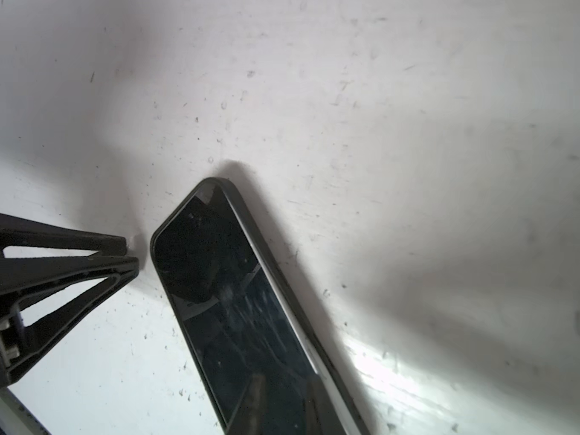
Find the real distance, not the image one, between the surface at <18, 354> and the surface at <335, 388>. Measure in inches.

6.1in

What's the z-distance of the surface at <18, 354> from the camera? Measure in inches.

5.4in

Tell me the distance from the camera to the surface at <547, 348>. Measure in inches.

4.0in

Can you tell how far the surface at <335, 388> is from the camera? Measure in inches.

5.1in

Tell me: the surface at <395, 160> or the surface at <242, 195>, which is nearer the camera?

the surface at <395, 160>

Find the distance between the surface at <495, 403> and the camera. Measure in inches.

4.3in

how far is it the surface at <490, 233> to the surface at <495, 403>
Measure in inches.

2.4in

